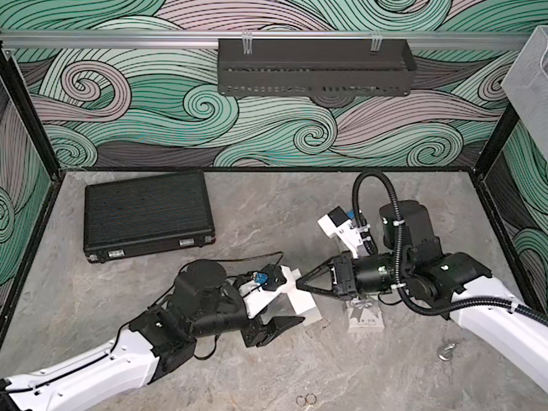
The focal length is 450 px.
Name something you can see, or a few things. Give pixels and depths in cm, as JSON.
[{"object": "black corner frame post", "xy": [16, 81], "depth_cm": 104.3}, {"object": "black ribbed briefcase", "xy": [136, 216], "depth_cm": 104.8}]
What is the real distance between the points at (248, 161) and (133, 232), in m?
0.399
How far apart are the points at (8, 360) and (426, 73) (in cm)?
110.5
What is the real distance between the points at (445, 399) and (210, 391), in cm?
44.5
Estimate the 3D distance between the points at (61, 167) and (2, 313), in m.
0.435
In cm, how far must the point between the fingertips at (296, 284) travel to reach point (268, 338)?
9.9
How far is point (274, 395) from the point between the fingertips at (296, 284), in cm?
25.9
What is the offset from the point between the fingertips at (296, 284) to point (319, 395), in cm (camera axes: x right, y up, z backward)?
5.5, -23.0, -11.5
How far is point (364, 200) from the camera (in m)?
1.170
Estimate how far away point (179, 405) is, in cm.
84.0
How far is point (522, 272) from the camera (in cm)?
108.8
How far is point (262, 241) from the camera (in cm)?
108.7
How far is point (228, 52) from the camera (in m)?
0.980
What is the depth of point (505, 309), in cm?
51.9
